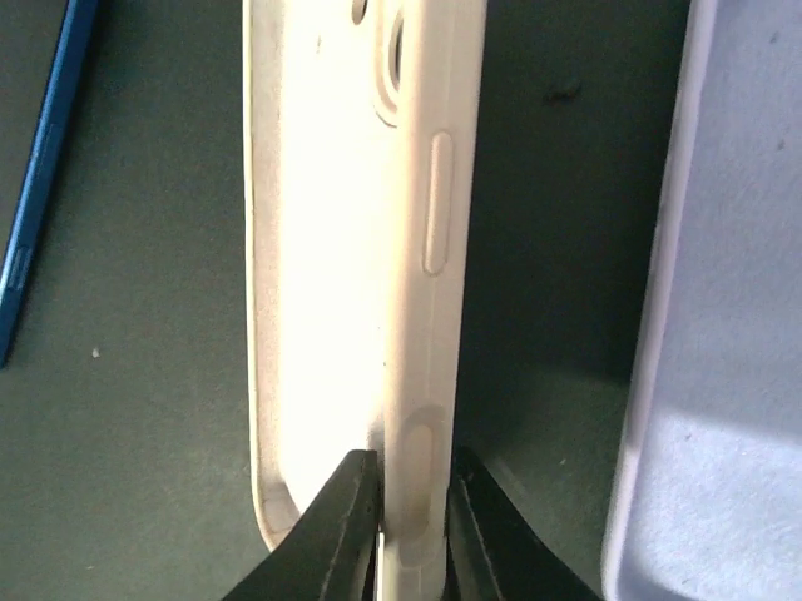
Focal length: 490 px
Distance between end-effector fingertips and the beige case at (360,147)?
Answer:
approx 6.7 cm
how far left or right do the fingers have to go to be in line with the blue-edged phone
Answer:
Looks like 10.3 cm left.
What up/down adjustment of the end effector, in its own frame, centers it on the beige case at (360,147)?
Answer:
The gripper's vertical error to the beige case at (360,147), expressed in its own frame, is 5.6 cm up.
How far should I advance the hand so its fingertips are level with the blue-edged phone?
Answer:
8.2 cm from the fingertips.
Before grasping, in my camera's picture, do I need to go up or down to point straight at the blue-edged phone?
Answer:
It has to go up to point at the blue-edged phone.
